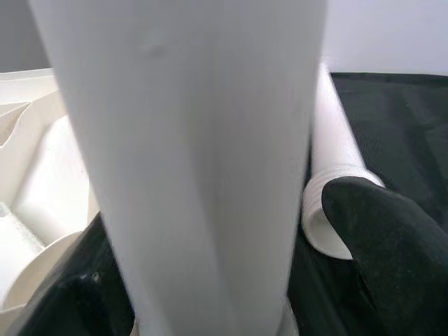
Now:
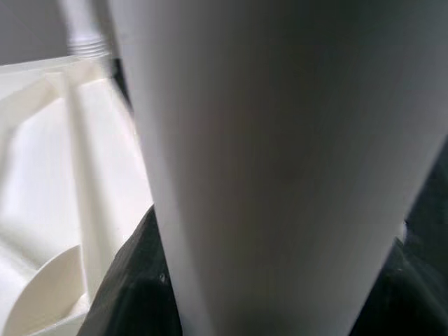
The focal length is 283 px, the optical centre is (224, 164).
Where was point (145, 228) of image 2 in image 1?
on the gripper
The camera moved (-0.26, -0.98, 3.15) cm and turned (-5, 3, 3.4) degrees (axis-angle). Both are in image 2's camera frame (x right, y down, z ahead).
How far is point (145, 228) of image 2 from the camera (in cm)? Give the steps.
Match in image 1: it moves with the camera, so can't triangulate
Estimated depth ≈ 6.7 cm
